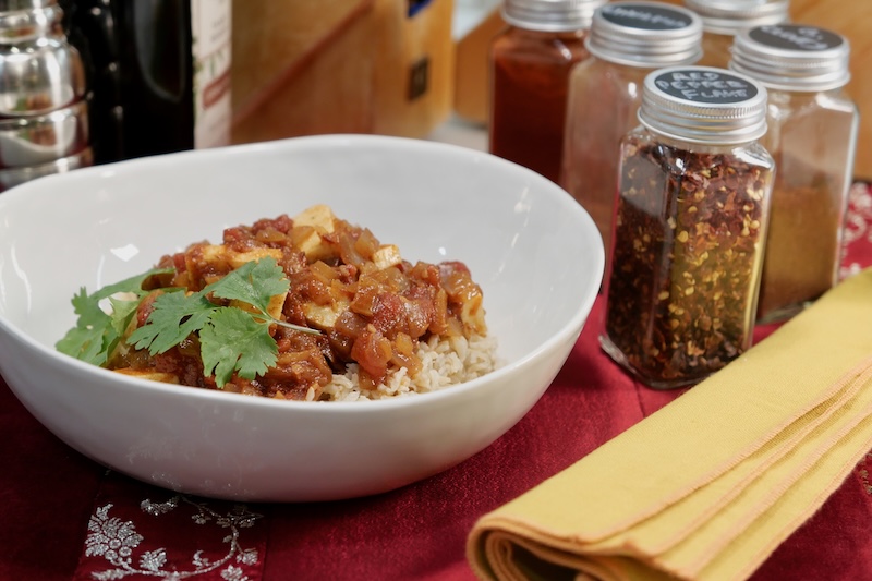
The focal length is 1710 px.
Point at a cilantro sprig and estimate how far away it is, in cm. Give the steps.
Location: (206, 321)
Edges: (58, 345), (315, 329)
Size in the image = √((315 − 58)² + (345 − 329)²) = 257 px
Physical size ≈ 8.1 cm
Distance = focal length × physical size / size in the image = 1710 × 8.1 / 257 = 53.9 cm
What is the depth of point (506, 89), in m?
0.720
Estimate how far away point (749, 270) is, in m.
0.591
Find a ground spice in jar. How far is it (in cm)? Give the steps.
Location: (688, 231)
Edges: (668, 386), (710, 70)
Size in the image = √((710 − 668)² + (386 − 70)²) = 319 px
Physical size ≈ 11.0 cm
Distance = focal length × physical size / size in the image = 1710 × 11.0 / 319 = 59.0 cm
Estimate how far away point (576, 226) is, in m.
0.606
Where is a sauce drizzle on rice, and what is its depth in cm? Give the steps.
Location: (331, 300)
Edges: (142, 303), (485, 326)
Size in the image = √((485 − 142)² + (326 − 303)²) = 344 px
Physical size ≈ 11.4 cm
Distance = focal length × physical size / size in the image = 1710 × 11.4 / 344 = 56.7 cm
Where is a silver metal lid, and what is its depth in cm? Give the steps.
Location: (703, 105)
Edges: (642, 97), (765, 112)
Size in the image = √((765 − 642)² + (112 − 97)²) = 124 px
Physical size ≈ 4.2 cm
Distance = focal length × physical size / size in the image = 1710 × 4.2 / 124 = 57.9 cm
